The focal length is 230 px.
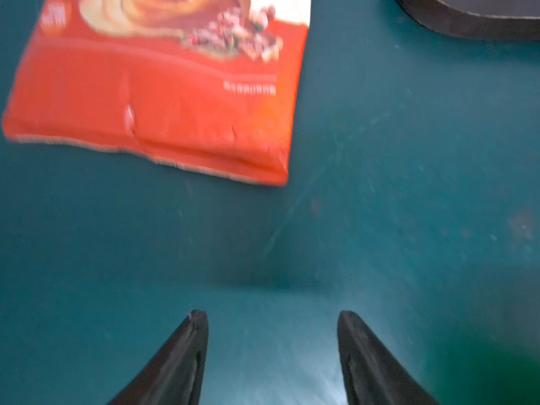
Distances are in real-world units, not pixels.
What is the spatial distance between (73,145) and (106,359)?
13.7cm

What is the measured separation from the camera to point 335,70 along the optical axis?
0.156m

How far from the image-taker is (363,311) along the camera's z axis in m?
0.138

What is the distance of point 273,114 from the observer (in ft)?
0.439

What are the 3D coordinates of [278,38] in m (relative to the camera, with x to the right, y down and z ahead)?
(0.005, -0.093, 0.135)

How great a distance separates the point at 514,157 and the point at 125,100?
0.246 meters

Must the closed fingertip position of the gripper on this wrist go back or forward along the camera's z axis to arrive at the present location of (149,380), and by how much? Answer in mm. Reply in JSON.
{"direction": "back", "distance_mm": 38}

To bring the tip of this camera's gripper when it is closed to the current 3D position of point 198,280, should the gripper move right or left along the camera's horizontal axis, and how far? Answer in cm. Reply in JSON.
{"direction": "left", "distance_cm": 4.7}

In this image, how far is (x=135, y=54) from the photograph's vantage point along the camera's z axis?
13.8 centimetres

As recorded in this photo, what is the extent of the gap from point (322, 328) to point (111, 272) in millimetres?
139

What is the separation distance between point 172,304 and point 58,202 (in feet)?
0.346

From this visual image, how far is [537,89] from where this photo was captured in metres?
0.145

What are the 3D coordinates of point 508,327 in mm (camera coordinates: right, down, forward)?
(139, 68, 131)

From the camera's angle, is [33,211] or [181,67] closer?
[181,67]

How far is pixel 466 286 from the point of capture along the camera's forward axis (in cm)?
13.5

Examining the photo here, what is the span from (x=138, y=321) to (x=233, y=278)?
2.56 inches

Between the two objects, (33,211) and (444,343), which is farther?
(33,211)

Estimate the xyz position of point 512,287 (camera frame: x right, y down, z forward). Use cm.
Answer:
(14.4, 4.7, 13.3)

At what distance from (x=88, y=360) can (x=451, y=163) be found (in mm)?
258

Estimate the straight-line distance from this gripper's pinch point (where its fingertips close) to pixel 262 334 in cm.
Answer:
5.2

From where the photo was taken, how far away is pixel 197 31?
137mm

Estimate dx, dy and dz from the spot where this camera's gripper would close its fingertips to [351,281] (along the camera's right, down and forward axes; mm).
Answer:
(48, -2, 44)

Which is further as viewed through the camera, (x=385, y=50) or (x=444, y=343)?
(x=385, y=50)

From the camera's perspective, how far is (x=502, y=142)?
0.469 feet

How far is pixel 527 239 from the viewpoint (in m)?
0.136
